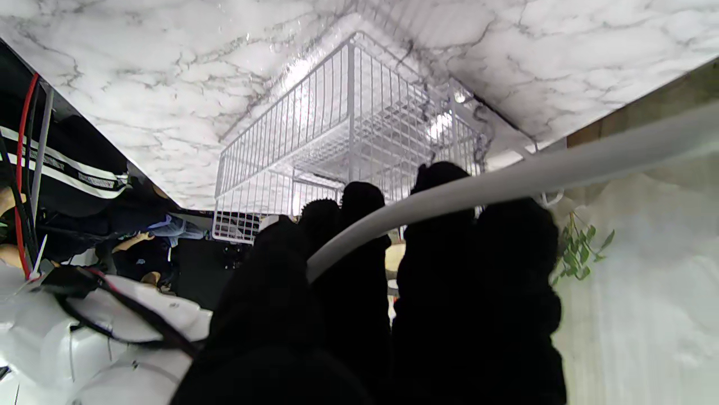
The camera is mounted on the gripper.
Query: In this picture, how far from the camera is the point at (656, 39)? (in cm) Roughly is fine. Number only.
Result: 29
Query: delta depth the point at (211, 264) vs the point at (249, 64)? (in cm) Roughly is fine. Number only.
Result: 98
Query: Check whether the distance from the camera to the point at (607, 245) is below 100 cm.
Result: yes
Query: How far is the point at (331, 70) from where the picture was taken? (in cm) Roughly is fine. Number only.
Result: 28
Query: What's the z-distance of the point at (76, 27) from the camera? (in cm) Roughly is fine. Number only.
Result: 28
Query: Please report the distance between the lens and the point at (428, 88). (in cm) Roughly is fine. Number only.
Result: 36
